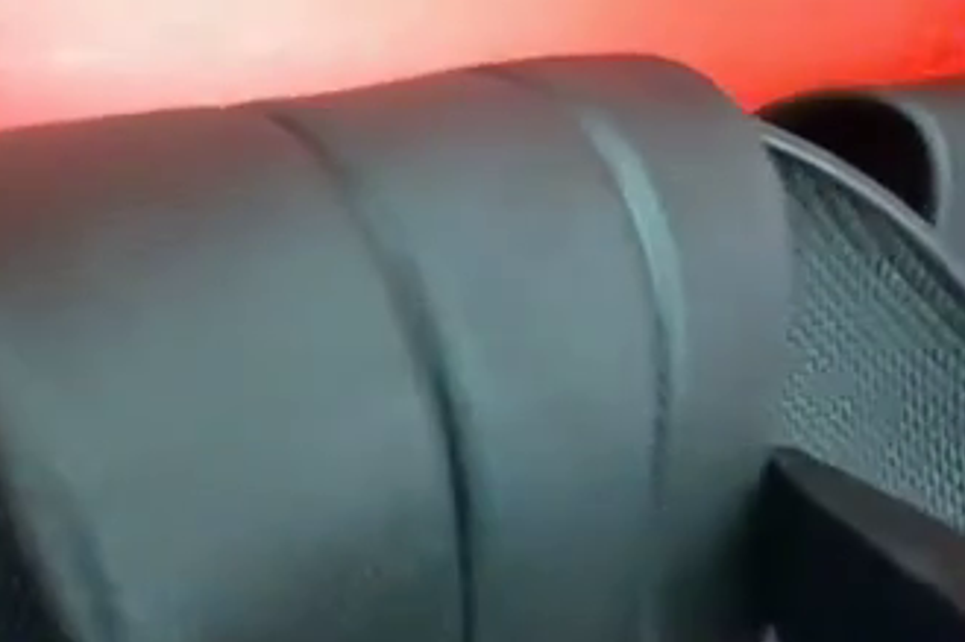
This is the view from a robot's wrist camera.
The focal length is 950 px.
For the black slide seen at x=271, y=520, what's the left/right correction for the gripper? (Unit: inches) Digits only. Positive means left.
1.0
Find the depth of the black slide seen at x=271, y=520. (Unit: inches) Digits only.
2.7
